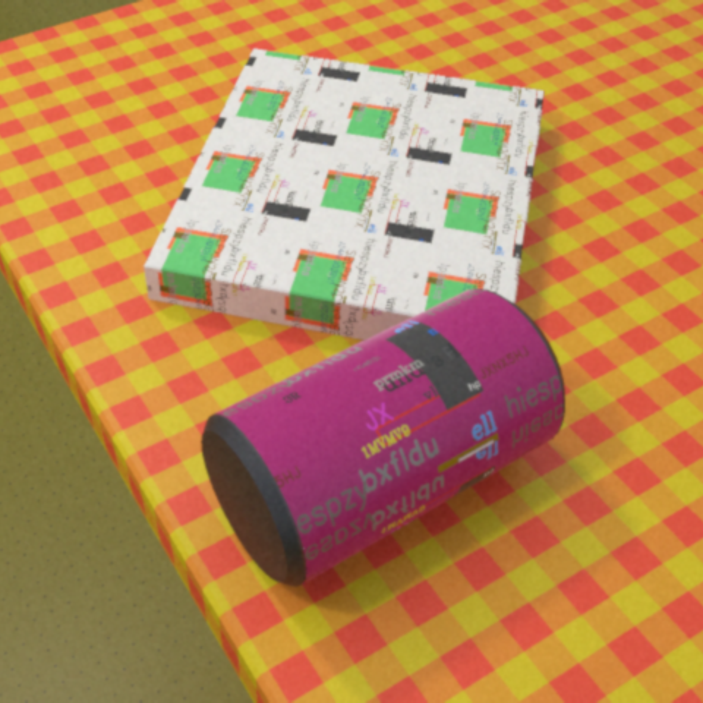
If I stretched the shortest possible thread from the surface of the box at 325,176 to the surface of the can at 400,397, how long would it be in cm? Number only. 0.8
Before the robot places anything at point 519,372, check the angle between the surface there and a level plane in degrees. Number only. 36
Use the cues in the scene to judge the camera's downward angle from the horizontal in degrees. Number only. 49
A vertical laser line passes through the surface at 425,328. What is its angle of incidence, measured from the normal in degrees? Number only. 22
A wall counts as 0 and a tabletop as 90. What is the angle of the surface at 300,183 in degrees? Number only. 90
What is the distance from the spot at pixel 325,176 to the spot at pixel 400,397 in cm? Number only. 17.6
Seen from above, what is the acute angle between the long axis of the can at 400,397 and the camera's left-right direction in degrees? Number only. 35
